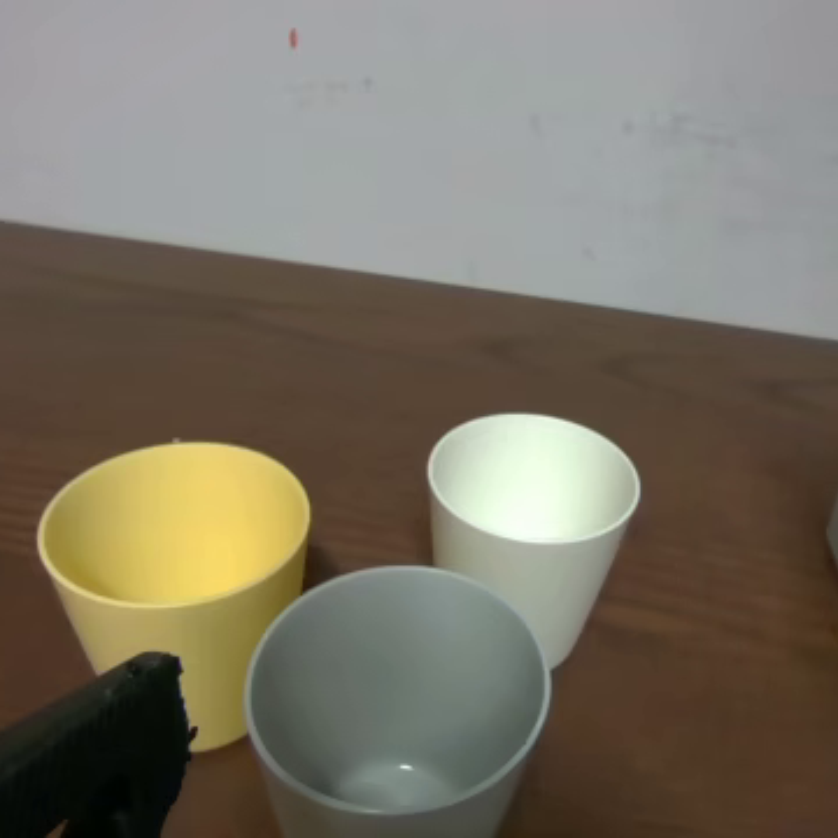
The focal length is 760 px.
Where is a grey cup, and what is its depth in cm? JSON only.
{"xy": [399, 678], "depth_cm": 24.1}
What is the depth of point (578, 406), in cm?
48.0
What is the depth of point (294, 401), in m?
0.44
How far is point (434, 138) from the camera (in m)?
0.55
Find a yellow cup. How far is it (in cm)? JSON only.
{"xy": [178, 524], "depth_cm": 26.9}
